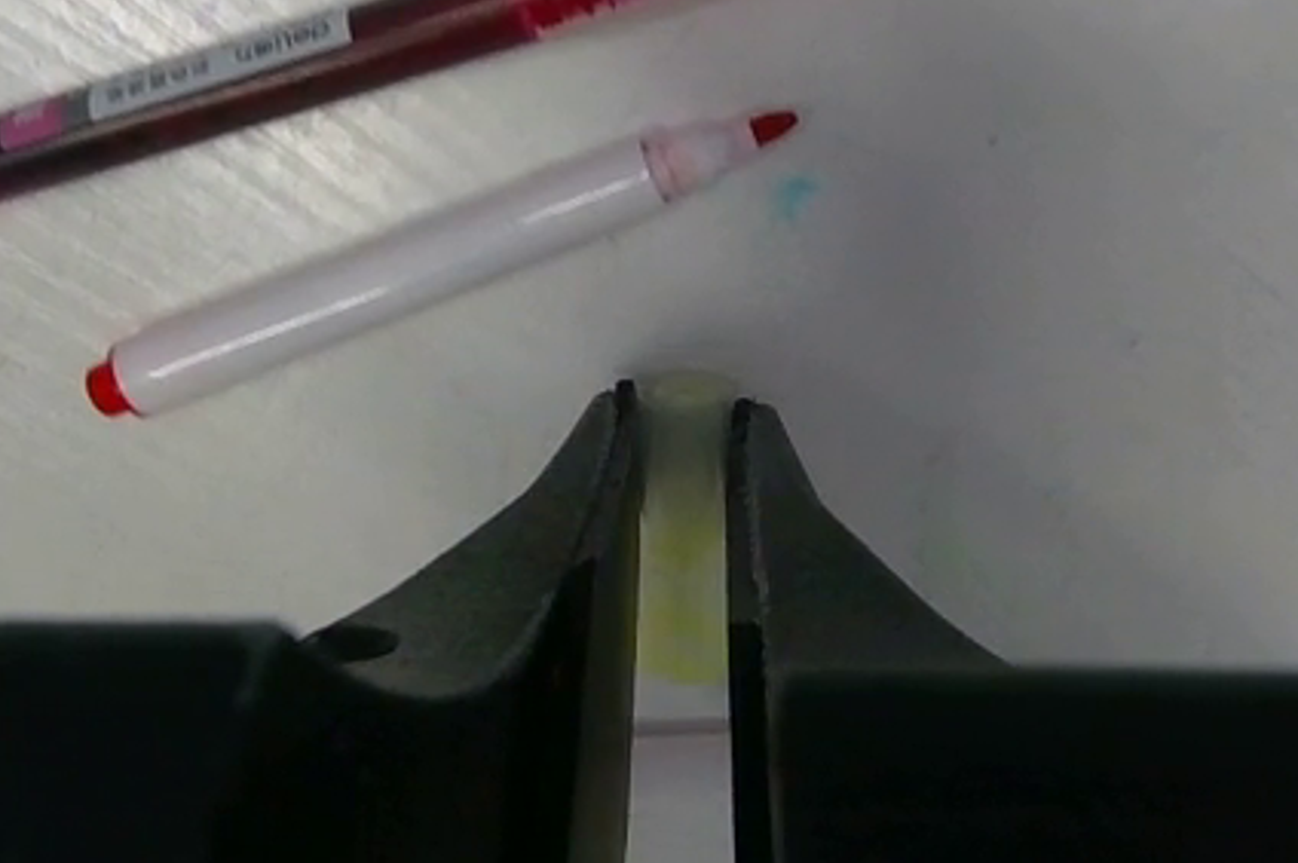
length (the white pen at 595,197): 9.3 cm.
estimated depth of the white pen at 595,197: 14.2 cm.
